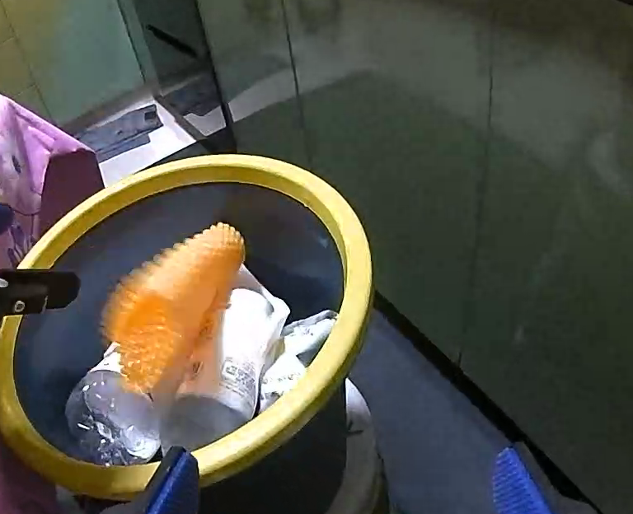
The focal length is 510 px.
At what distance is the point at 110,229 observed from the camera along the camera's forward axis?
0.347m

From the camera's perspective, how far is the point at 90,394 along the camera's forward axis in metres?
0.276

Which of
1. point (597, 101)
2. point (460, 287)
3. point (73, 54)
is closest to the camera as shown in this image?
point (597, 101)

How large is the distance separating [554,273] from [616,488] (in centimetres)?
34.0

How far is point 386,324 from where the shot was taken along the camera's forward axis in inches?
40.48

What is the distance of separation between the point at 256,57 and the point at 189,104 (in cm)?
65.1

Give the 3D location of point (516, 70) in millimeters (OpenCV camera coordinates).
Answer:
(181, -179, 425)

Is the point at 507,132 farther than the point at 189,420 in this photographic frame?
Yes

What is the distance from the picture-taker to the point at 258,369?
0.290 m

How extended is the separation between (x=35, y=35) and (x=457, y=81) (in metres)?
1.686

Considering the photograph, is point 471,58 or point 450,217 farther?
point 450,217

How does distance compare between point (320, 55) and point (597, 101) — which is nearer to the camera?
point (597, 101)

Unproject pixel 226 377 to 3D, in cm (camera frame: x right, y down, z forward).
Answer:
(-5.1, 6.7, 27.6)

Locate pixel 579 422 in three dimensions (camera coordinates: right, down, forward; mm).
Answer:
(355, 214, 590)

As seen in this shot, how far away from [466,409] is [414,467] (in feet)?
0.490

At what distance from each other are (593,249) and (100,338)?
1.460ft

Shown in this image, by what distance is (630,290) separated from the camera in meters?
0.423

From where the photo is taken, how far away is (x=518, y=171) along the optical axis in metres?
0.493

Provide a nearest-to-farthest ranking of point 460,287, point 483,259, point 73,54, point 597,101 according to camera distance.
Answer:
point 597,101, point 483,259, point 460,287, point 73,54

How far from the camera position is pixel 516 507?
90 millimetres

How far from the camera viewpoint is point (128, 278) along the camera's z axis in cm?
36.0

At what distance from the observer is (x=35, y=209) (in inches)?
16.60

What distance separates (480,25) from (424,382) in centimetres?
67.7
